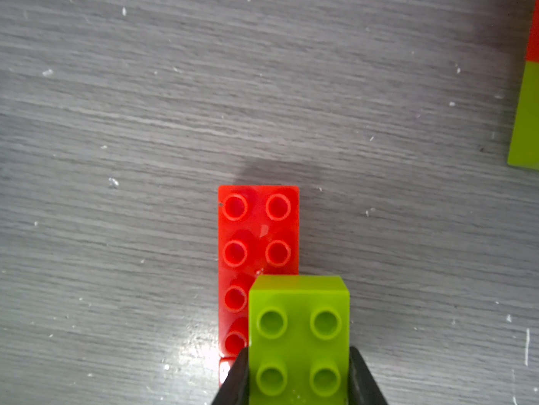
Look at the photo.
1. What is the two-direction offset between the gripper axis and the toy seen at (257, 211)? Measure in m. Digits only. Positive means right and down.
(-0.018, -0.044)
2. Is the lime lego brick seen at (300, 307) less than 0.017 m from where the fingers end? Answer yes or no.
no
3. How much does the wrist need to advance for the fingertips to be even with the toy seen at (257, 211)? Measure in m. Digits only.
0.026
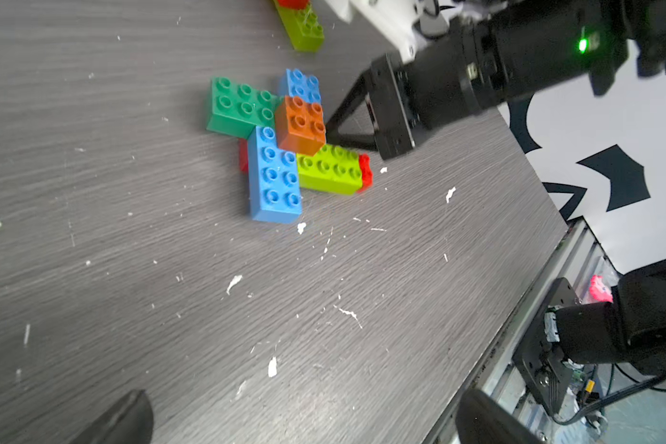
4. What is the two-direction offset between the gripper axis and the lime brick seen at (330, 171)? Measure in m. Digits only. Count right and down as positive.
(+0.028, -0.004)
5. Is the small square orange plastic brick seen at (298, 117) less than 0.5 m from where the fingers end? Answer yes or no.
yes
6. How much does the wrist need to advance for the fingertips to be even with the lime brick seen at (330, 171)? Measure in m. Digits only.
0.209
